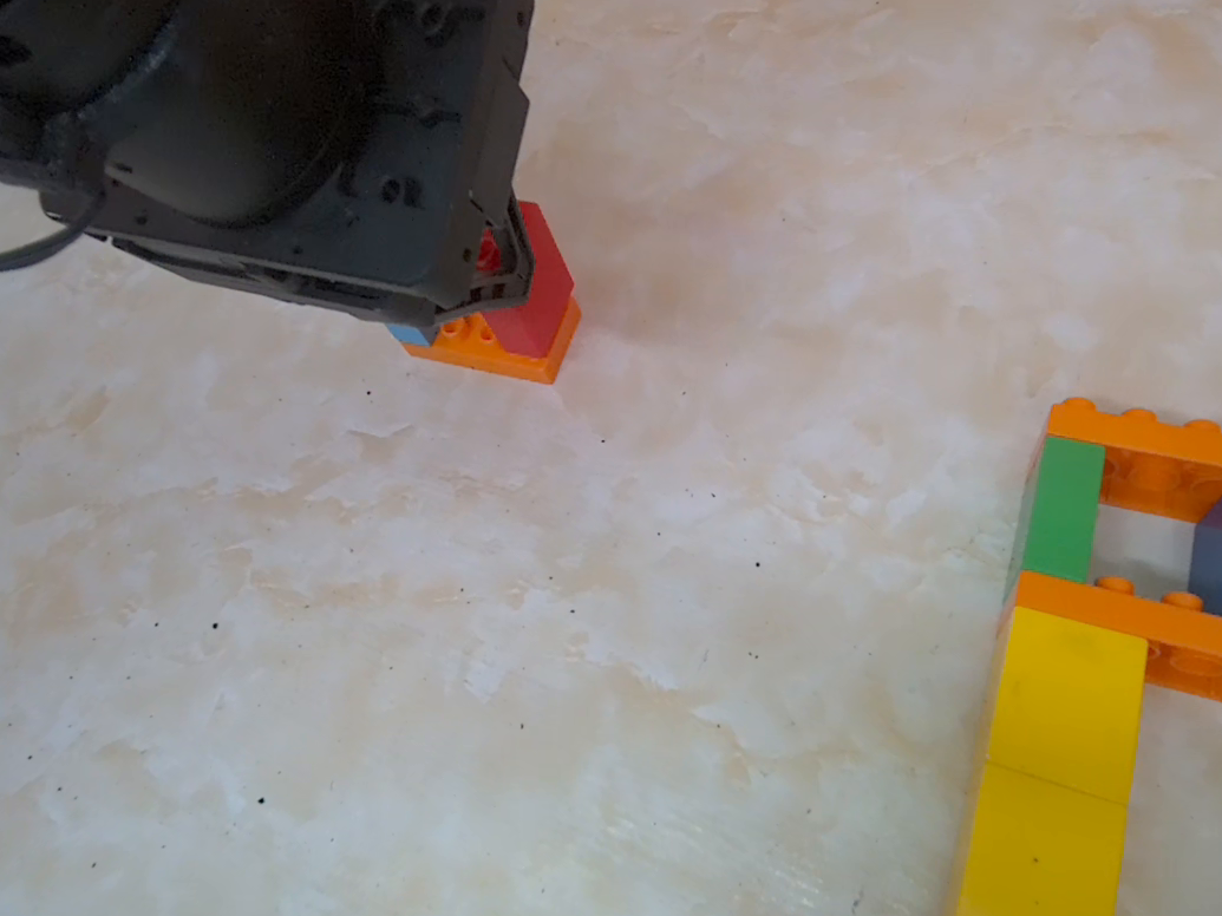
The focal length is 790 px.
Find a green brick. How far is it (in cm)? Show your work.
Position in the image: (1063, 479)
Edges: (1049, 575), (1066, 439)
Size in pixels = sqrt((1066 - 1049)**2 + (575 - 439)**2) = 137 px
Actual size ~ 3.7 cm
Depth = focal length * actual size / size in pixels = 790 * 3.7 / 137 = 21.3 cm
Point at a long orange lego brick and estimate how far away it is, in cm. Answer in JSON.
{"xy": [1174, 469], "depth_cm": 21.9}
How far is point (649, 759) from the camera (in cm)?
23.8
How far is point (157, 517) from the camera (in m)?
0.30
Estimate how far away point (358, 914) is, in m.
0.23
